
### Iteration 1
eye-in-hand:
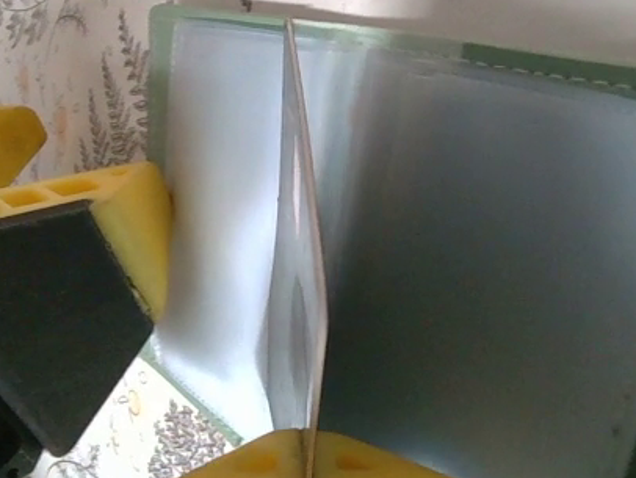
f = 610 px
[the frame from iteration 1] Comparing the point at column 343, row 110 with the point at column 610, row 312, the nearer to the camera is the point at column 610, row 312.
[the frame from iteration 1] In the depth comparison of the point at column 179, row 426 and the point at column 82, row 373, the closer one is the point at column 82, row 373.

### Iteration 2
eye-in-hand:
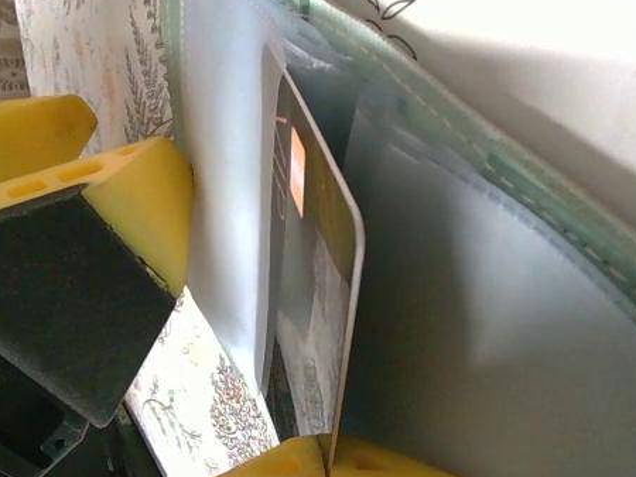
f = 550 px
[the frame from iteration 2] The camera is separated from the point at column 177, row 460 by 10.1 inches.

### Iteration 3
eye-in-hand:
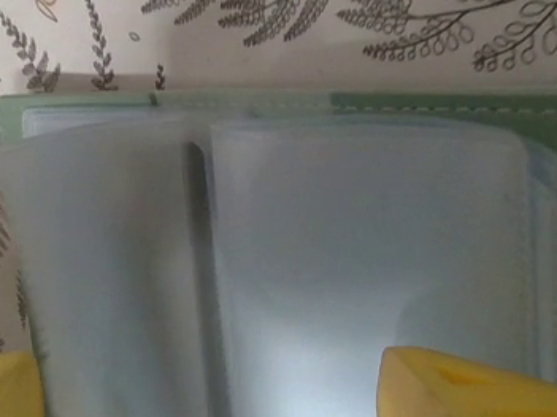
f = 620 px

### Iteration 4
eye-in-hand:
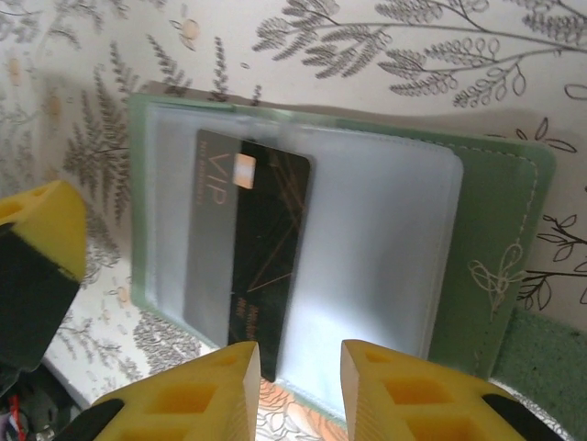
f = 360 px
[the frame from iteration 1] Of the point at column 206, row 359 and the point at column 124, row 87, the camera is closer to the point at column 206, row 359.
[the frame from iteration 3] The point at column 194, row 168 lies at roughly 4.8 inches from the camera.
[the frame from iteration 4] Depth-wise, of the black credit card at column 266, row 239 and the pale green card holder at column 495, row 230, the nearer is the pale green card holder.
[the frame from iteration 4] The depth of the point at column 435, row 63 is 3.8 inches.
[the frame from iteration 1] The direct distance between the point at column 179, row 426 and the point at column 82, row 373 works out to 2.3 inches.
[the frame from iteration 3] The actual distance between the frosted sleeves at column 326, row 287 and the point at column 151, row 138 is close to 1.9 inches.
